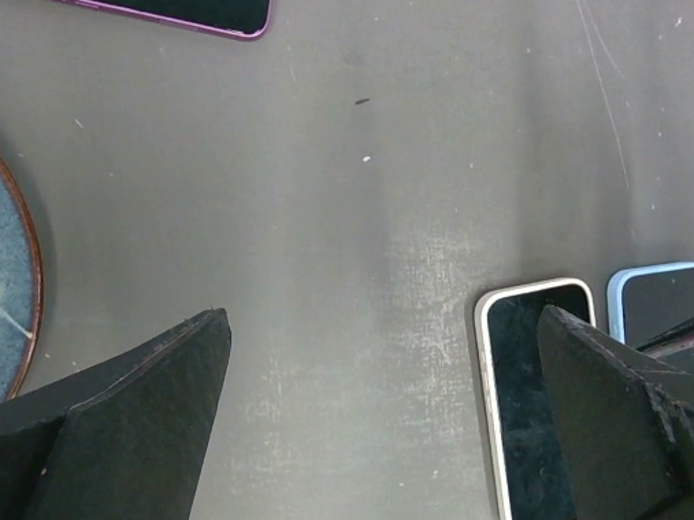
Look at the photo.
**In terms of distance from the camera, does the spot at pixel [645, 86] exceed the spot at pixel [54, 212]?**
yes

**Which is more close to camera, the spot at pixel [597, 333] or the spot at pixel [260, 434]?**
the spot at pixel [597, 333]

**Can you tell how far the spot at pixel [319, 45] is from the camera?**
28.8 centimetres

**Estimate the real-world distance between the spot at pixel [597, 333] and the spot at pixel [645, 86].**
28.8 centimetres

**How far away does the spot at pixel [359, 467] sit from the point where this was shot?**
29.9 centimetres

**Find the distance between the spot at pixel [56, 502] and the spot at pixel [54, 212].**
22.0 centimetres

